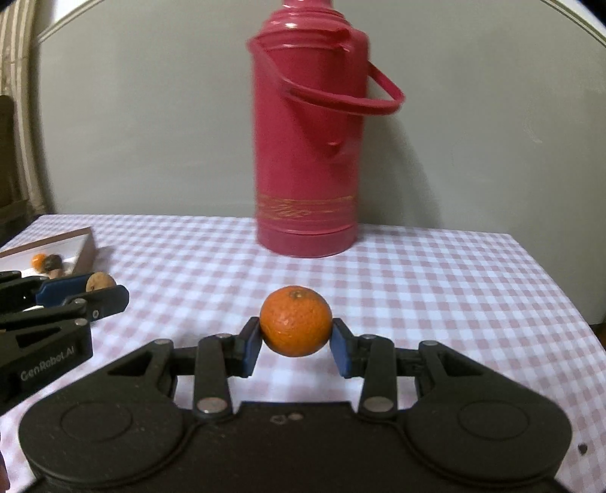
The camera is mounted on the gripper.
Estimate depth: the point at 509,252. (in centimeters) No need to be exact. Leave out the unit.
38
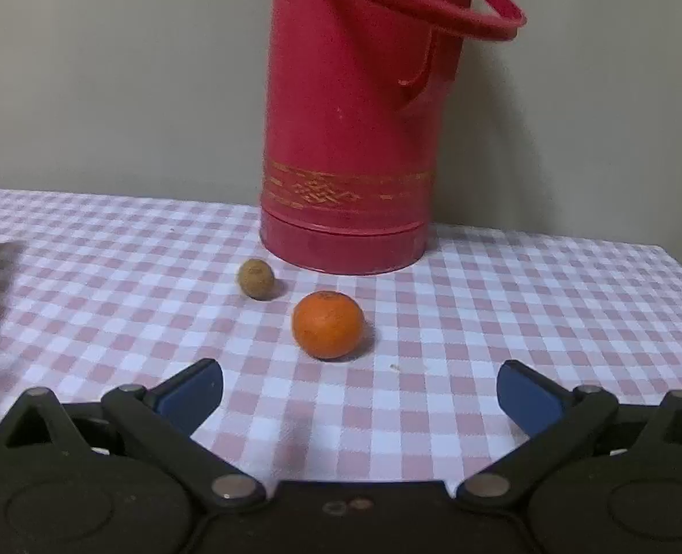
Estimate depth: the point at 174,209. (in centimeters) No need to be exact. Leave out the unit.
42
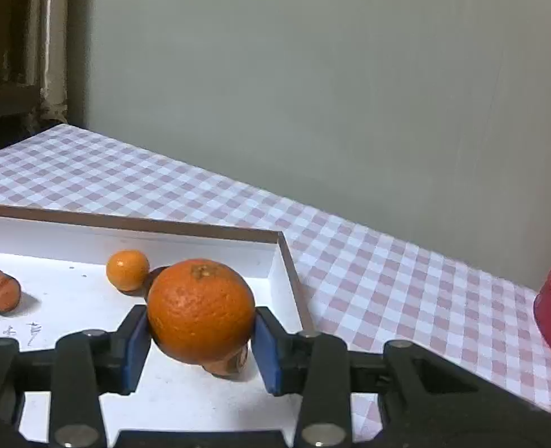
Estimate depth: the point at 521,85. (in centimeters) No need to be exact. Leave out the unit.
36
